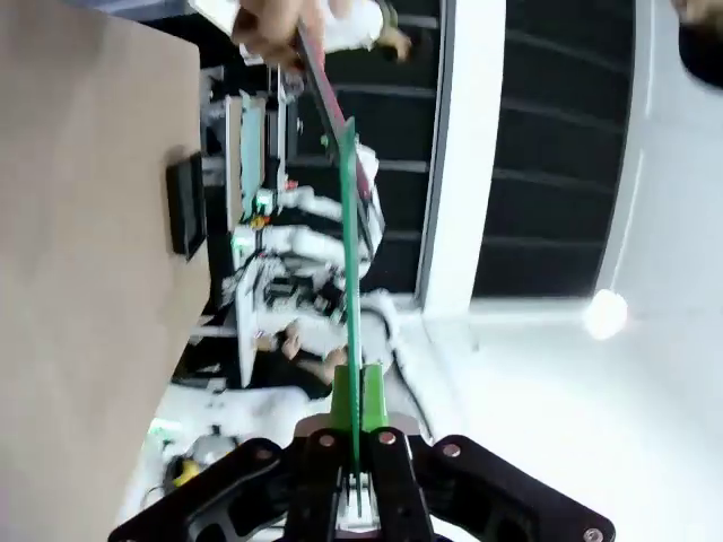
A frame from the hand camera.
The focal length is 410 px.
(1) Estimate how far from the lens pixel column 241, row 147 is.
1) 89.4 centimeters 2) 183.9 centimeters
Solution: 2) 183.9 centimeters
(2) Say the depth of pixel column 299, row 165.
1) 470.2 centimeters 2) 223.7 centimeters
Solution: 1) 470.2 centimeters
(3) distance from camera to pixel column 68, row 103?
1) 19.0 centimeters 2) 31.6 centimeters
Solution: 2) 31.6 centimeters
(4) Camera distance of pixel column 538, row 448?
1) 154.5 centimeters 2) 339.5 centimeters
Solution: 2) 339.5 centimeters
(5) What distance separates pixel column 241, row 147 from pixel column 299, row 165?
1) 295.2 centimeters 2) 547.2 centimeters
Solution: 1) 295.2 centimeters
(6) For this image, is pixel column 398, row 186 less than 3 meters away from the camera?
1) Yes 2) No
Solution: 2) No
